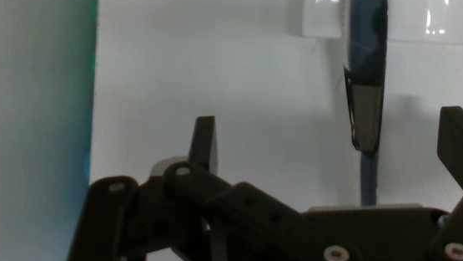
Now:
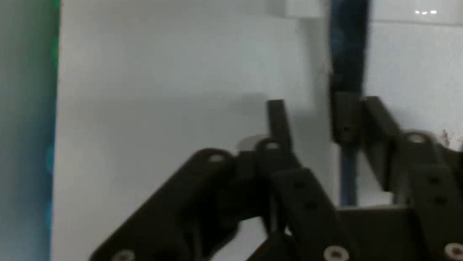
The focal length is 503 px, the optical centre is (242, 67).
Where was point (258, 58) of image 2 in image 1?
[277, 74]
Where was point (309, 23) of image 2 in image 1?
[325, 41]
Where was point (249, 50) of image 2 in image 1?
[269, 67]
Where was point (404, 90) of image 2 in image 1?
[417, 106]
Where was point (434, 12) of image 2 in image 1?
[444, 31]
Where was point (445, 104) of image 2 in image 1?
hidden
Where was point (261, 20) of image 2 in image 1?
[280, 39]
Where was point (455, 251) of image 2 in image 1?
on the gripper
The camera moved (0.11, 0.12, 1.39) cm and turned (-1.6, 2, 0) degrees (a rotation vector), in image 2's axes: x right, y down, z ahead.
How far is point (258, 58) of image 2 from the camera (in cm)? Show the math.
In image 1: (277, 74)
Lens distortion: small
With the camera's turn undone = (277, 74) rotated by (1.6, -2, 0) degrees = (259, 60)
Disparity in y = 60 - 58 = 2 px, too small to triangulate
Estimated depth ≈ 23.0 cm
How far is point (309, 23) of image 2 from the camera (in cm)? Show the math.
In image 1: (325, 41)
Lens distortion: small
With the camera's turn undone = (325, 41) rotated by (1.6, -2, 0) degrees = (307, 27)
Disparity in y = 27 - 23 = 4 px, too small to triangulate
Estimated depth ≈ 22.4 cm
